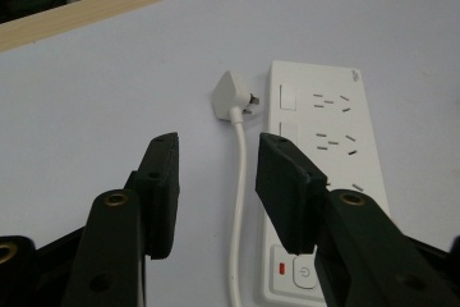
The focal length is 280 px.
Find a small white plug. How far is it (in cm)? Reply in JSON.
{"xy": [231, 95], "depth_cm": 24.4}
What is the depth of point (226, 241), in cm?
21.0
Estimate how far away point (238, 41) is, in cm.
32.5
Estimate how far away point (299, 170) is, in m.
0.081
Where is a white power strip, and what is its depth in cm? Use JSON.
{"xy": [318, 113], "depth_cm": 23.7}
